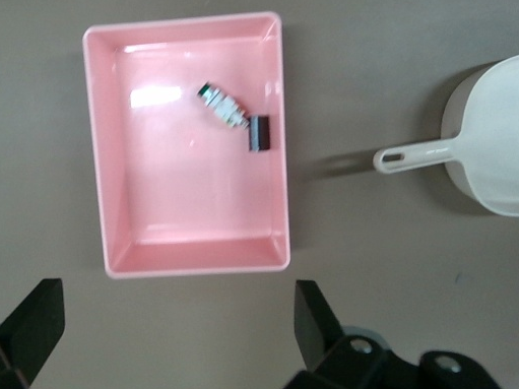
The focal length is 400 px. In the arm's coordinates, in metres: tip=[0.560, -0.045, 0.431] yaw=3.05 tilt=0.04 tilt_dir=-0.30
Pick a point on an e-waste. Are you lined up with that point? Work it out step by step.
E-waste: at (223, 107)
Spot straight below the gripper: (209, 173)
Gap right in the image ≈ 0.022 m
Gap up in the image ≈ 0.097 m
Image right, in the arm's axes = (cos(yaw), sin(yaw)) = (cos(3.05), sin(3.05)) = (-0.996, 0.091)
Image up, in the arm's axes = (-sin(yaw), cos(yaw)) = (-0.091, -0.996)
Move = gap right * image right + gap up * image up = 0.022 * (-0.996, 0.091) + 0.097 * (-0.091, -0.996) = (-0.031, -0.095) m
Target = tip + move = (0.560, -0.045) + (-0.031, -0.095) = (0.529, -0.140) m
Distance to move = sqrt((-0.031)^2 + (-0.095)^2) = 0.100 m
Lined up (within 0.02 m)? 0.100 >= 0.02, so no
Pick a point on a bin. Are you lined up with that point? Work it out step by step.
Bin: at (110, 161)
Spot straight below the gripper: (209, 173)
Gap right in the image ≈ -0.132 m
Gap up in the image ≈ 0.026 m
Image right, in the arm's axes = (cos(yaw), sin(yaw)) = (cos(3.05), sin(3.05)) = (-0.996, 0.091)
Image up, in the arm's axes = (-sin(yaw), cos(yaw)) = (-0.091, -0.996)
Move = gap right * image right + gap up * image up = -0.132 * (-0.996, 0.091) + 0.026 * (-0.091, -0.996) = (0.129, -0.038) m
Target = tip + move = (0.560, -0.045) + (0.129, -0.038) = (0.689, -0.083) m
Distance to move = sqrt(0.129^2 + (-0.038)^2) = 0.134 m
Lined up (within 0.02 m)? 0.134 >= 0.02, so no
